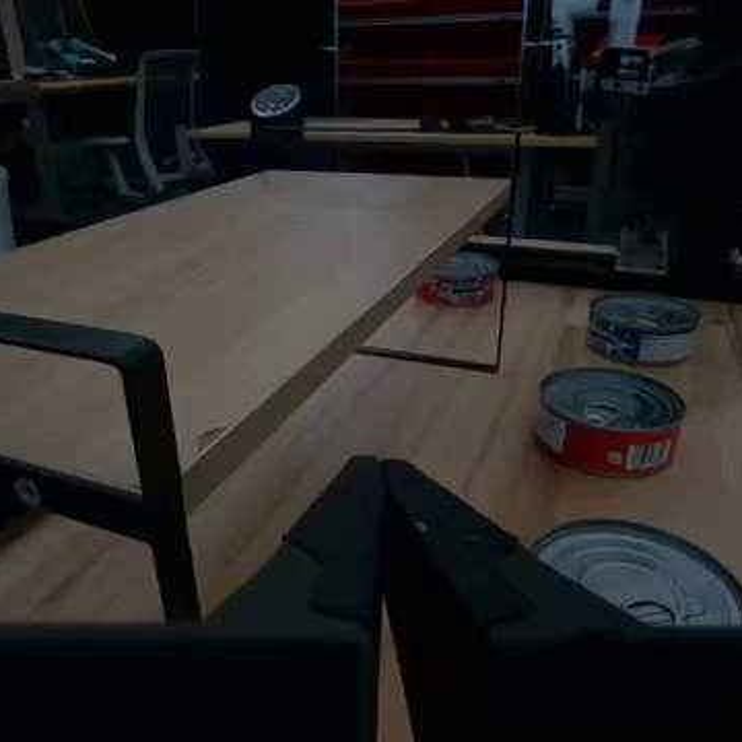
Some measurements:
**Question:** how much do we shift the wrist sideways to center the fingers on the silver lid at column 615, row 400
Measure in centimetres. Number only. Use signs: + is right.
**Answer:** +16.5

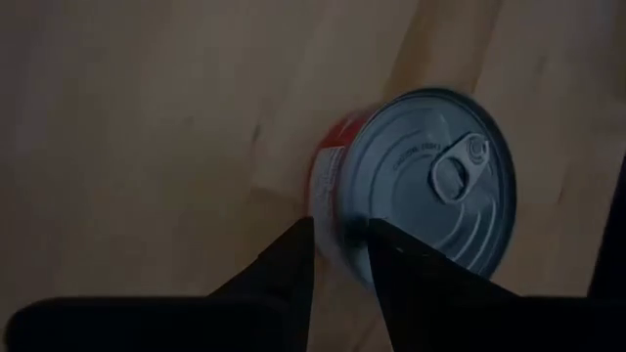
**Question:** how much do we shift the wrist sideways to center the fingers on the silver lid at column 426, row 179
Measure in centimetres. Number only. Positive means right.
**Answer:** +3.2

